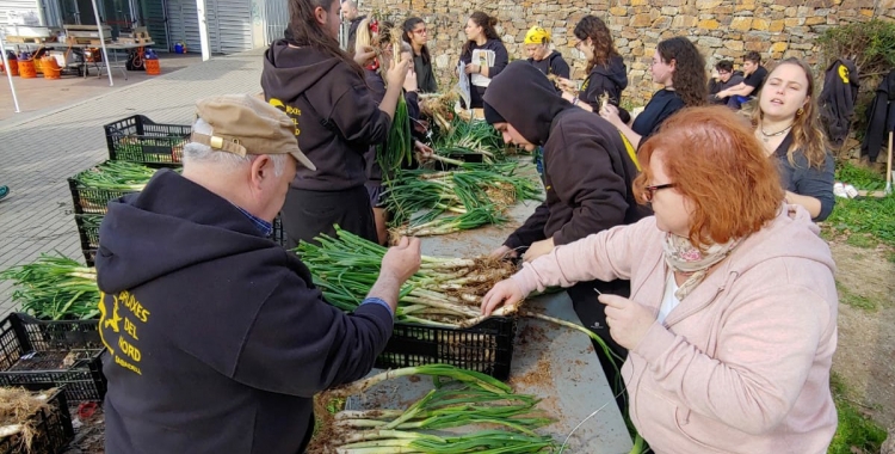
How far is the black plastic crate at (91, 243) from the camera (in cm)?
399.2
